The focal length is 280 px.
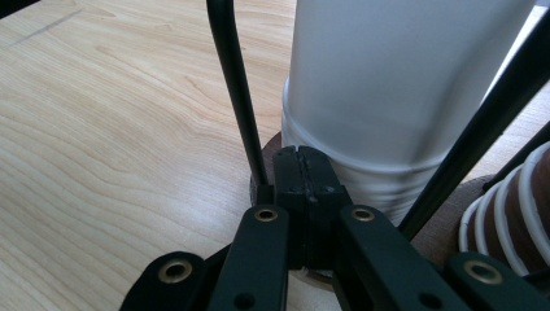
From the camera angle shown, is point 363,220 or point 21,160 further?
point 21,160

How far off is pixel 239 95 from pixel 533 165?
0.107m

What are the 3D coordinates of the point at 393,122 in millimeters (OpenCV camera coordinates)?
(30, -8, 71)

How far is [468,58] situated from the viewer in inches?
2.63

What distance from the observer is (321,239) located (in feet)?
0.247

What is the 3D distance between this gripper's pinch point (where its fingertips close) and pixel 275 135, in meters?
0.072

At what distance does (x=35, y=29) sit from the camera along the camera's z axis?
1.021 ft

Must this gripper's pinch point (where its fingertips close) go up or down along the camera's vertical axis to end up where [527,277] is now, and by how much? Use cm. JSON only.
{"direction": "down", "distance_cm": 2.5}

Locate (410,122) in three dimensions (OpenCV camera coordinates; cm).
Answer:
(3.4, -0.8, 7.0)

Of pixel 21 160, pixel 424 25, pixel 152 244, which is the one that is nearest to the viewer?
pixel 424 25

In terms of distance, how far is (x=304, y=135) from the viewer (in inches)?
3.64

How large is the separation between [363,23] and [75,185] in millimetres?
196

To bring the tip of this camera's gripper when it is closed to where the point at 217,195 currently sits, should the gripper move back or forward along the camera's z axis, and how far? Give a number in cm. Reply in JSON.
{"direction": "forward", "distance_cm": 5.9}

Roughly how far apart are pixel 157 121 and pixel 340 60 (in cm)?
17.9

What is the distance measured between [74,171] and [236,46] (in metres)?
0.172

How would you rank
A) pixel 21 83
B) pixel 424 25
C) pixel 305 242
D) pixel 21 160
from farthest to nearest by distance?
1. pixel 21 83
2. pixel 21 160
3. pixel 305 242
4. pixel 424 25

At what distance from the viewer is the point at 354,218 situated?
6.8 cm

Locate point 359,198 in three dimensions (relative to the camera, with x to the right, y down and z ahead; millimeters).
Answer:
(28, 15, 94)

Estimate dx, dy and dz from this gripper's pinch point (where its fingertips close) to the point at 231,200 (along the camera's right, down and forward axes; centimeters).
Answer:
(-3.4, 2.0, 5.6)

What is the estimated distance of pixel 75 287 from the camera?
0.143 m

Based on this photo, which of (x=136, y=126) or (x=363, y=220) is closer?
(x=363, y=220)

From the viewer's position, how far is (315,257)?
7.6 centimetres

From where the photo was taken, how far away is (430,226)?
0.456 feet

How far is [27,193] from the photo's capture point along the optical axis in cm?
17.9

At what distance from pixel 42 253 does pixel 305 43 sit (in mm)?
179

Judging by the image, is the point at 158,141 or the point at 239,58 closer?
the point at 239,58

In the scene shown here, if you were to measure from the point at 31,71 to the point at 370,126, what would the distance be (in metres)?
0.322
